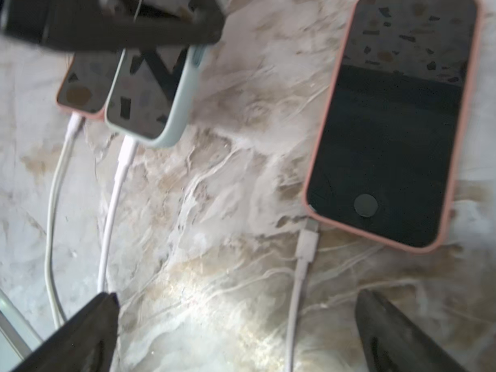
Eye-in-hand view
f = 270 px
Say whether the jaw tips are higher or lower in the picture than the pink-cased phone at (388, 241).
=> The jaw tips are lower in the picture.
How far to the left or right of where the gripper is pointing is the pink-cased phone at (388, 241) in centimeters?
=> Just about 8 centimeters to the right.
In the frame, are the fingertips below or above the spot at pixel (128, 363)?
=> The fingertips appear above the spot at pixel (128, 363) in the frame.
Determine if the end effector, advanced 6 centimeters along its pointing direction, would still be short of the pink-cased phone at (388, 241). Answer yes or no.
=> no
